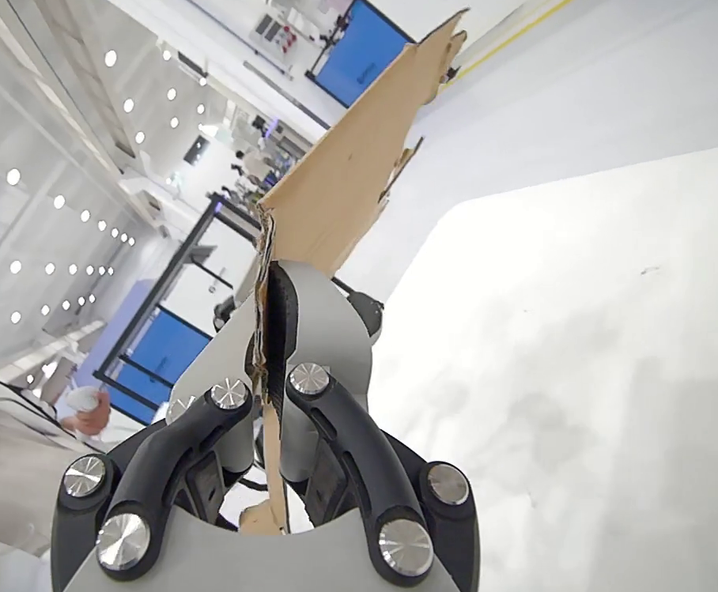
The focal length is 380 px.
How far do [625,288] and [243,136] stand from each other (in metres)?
5.457

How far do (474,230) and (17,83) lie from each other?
4717mm

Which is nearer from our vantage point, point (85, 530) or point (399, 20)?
point (85, 530)

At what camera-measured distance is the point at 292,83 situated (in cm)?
340.7

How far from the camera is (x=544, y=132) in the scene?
190.1 cm

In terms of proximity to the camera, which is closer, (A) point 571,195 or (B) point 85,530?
(B) point 85,530

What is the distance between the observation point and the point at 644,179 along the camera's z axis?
0.414 m

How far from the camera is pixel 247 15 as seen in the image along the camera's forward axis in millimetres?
2896

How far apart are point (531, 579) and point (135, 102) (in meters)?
5.999

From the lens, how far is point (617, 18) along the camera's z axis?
1868mm

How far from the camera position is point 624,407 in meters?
0.316

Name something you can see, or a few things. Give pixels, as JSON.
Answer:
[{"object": "carton", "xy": [350, 170]}]

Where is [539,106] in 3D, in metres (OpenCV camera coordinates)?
(0.906, -0.965, 2.047)

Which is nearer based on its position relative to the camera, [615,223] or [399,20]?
[615,223]

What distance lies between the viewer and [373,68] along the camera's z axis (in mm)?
3313

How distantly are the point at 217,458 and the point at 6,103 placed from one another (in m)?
4.940

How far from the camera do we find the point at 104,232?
5.175 meters

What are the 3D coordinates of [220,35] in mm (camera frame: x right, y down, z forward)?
(-1141, -2154, 2851)
